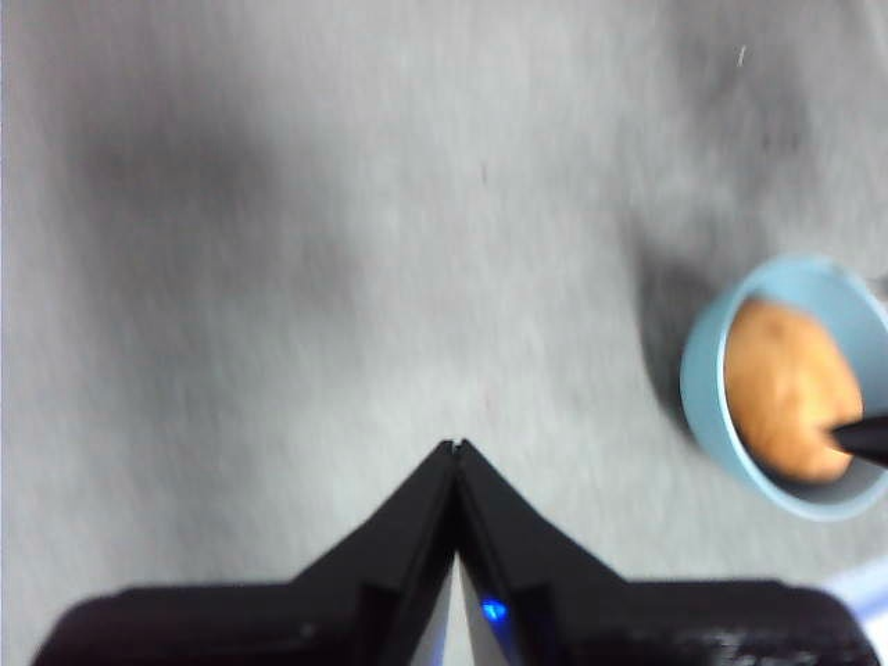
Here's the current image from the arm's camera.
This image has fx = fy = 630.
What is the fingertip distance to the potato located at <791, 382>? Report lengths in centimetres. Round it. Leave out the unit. 23
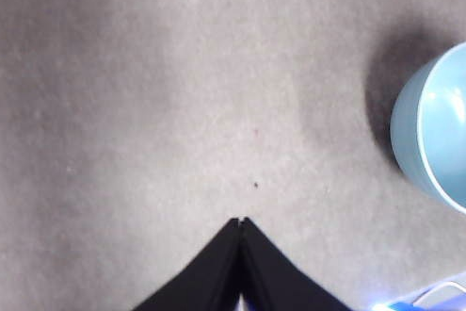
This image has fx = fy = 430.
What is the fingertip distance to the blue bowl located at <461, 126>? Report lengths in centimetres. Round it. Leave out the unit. 29
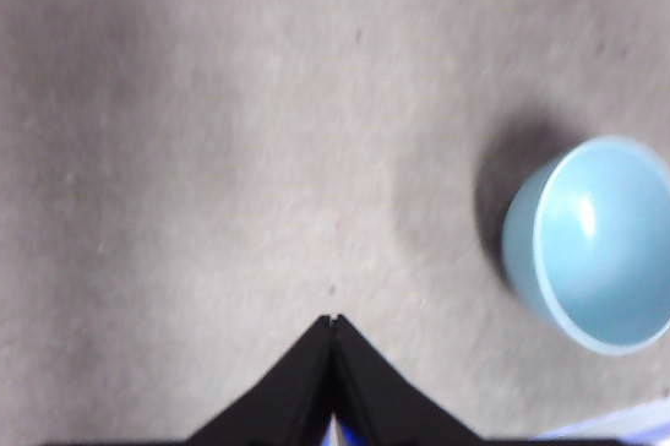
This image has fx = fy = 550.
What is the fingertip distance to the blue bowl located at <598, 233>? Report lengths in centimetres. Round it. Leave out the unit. 30
